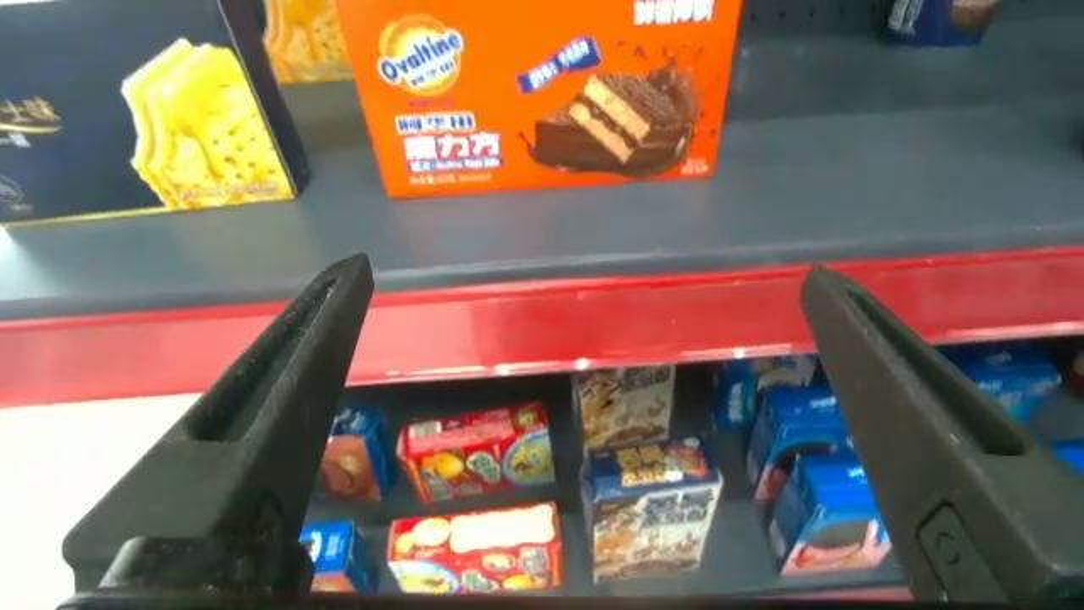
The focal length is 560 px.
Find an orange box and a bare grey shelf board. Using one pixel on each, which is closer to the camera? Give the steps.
Orange box: pixel (529, 94), depth ≈ 26.0 cm
Bare grey shelf board: pixel (901, 151), depth ≈ 31.4 cm
Compare the depths: 26.0 < 31.4
Closer to the camera: orange box
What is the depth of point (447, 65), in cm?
25.0
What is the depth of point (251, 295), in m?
0.249
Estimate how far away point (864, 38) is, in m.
0.449
